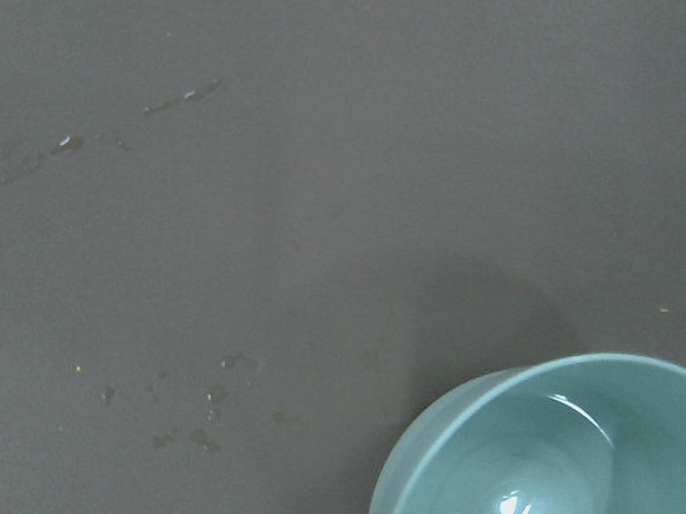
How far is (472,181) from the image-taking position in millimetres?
190

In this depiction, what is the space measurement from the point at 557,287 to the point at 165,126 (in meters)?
0.137

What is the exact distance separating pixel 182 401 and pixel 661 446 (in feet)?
0.493

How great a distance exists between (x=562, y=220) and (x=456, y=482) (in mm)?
93

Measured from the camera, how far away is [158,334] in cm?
17.7

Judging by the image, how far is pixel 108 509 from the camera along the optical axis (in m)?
0.176

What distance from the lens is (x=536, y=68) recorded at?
192 mm

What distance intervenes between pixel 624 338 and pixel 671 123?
2.95 inches

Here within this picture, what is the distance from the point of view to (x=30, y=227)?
0.172 metres

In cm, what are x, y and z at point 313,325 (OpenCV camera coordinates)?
(-0.9, 2.2, 18.4)

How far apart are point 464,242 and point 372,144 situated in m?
0.044

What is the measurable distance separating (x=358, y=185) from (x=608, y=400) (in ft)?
0.342

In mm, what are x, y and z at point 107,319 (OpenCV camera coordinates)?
(-72, 19, 175)

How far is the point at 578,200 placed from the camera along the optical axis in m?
0.195

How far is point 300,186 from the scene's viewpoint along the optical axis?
0.598 ft

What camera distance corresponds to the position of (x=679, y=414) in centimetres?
17.3

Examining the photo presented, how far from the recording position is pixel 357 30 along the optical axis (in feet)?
0.603

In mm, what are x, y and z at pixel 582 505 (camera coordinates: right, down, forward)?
(80, 83, 191)
